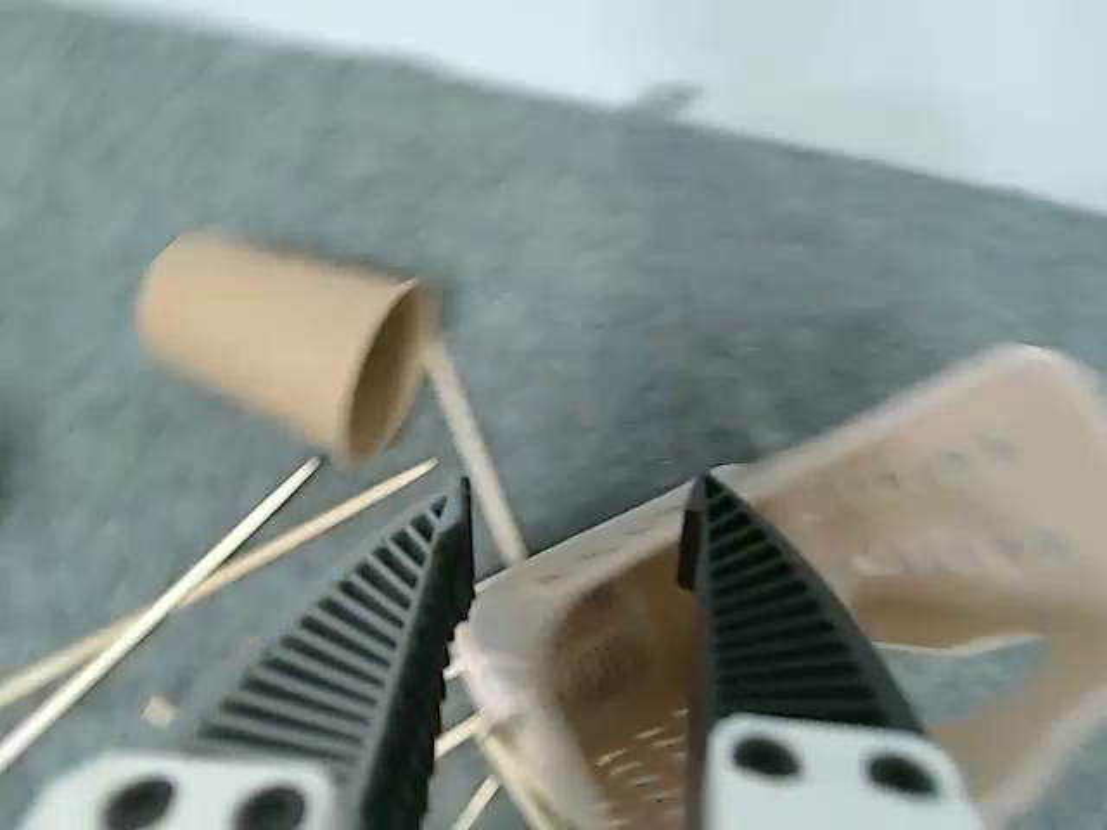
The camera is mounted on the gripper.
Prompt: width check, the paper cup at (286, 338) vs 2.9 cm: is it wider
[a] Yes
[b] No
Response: a

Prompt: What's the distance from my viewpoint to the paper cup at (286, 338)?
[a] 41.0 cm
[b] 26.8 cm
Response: b

